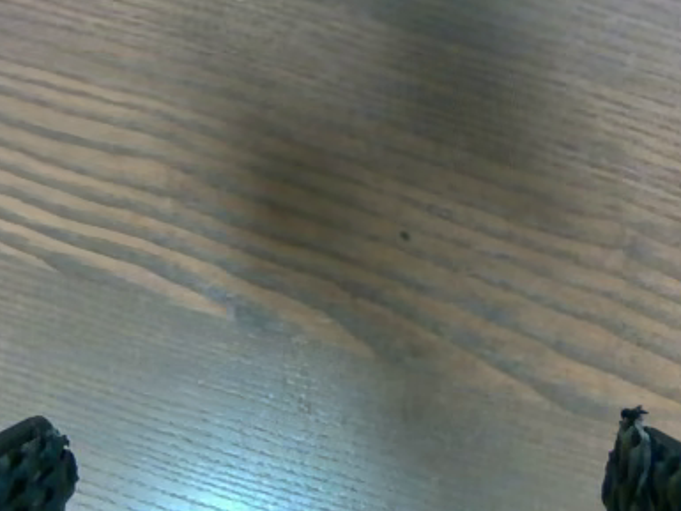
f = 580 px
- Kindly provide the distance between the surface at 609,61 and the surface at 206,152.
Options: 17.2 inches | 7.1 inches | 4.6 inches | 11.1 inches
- 7.1 inches
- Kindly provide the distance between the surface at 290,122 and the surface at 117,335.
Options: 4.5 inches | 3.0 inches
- 4.5 inches
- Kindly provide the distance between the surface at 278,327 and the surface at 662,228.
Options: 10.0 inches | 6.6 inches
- 6.6 inches
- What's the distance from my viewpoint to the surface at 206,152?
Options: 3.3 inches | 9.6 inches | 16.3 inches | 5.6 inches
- 9.6 inches
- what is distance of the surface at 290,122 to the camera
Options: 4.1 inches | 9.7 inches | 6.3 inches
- 9.7 inches
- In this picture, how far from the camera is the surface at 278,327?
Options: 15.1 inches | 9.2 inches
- 9.2 inches
